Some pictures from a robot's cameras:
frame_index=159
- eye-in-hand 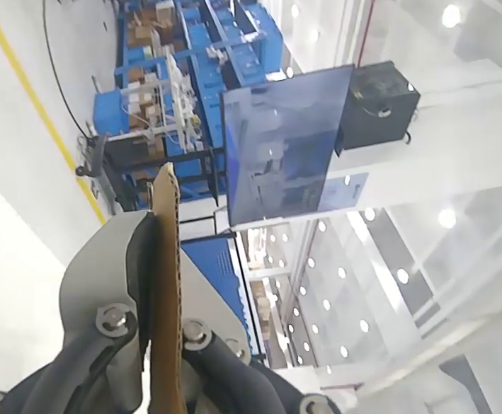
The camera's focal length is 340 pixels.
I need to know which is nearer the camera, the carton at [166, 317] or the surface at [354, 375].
carton at [166, 317]
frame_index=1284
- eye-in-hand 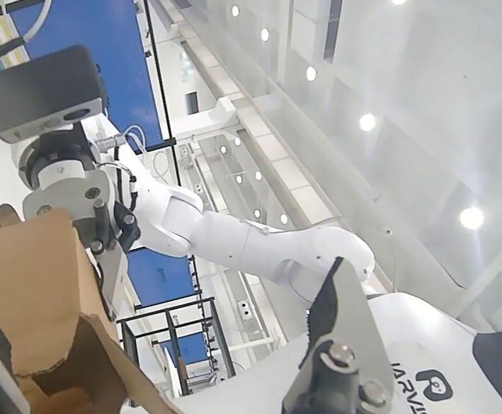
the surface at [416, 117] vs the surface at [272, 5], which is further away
surface at [272, 5]
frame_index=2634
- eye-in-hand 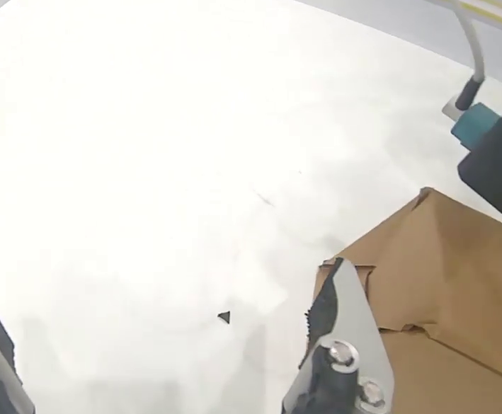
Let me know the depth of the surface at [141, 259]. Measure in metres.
0.20
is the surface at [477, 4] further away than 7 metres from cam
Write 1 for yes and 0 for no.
0
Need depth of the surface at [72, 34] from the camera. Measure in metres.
0.31
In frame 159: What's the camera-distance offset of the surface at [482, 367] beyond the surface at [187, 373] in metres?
4.44
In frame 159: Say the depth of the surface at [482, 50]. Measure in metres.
3.99
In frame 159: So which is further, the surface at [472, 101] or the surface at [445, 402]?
surface at [445, 402]
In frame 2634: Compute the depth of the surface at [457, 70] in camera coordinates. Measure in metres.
0.49
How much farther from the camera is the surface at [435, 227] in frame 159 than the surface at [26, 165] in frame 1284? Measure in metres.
4.58
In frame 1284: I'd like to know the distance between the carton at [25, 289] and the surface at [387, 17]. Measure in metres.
5.31
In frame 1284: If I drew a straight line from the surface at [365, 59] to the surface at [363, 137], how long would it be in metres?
1.05
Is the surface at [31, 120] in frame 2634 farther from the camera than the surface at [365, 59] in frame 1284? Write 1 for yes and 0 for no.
0
